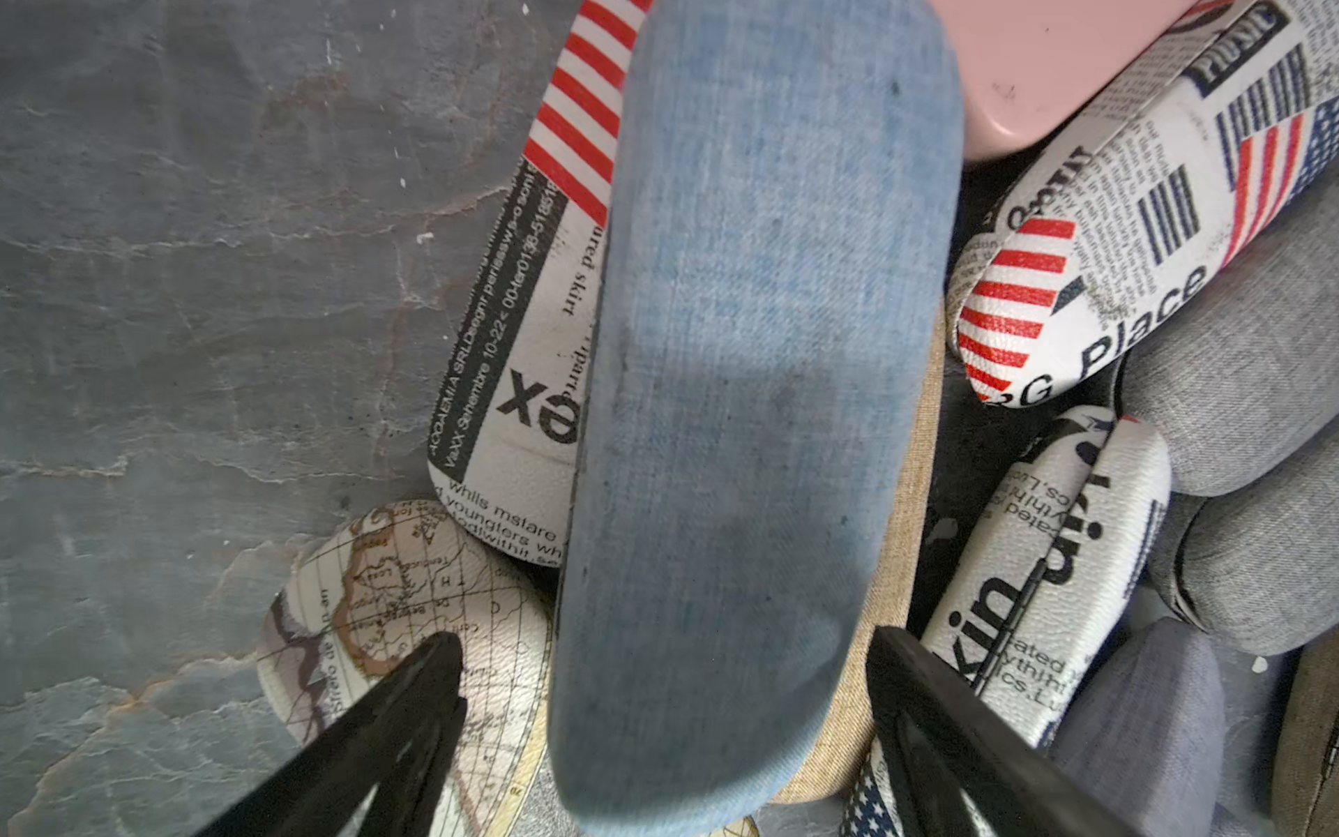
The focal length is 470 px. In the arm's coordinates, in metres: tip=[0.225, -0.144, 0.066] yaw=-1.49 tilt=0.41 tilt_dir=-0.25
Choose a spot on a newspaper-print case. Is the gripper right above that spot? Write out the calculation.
Newspaper-print case: at (521, 364)
Going straight down, the gripper lands at: (668, 664)
Error right in the image ~ -0.031 m
Error up in the image ~ 0.058 m
Image right, in the arm's axes = (cos(yaw), sin(yaw)) = (cos(-1.49), sin(-1.49)) = (0.081, -0.997)
Image up, in the arm's axes = (-sin(yaw), cos(yaw)) = (0.997, 0.081)
Move = error right * image right + error up * image up = -0.031 * (0.081, -0.997) + 0.058 * (0.997, 0.081) = (0.055, 0.036) m
Target = tip + move = (0.225, -0.144) + (0.055, 0.036) = (0.280, -0.108) m
Distance to move = sqrt(0.055**2 + 0.036**2) = 0.066 m
Lined up (within 0.02 m)? 0.066 >= 0.02, so no
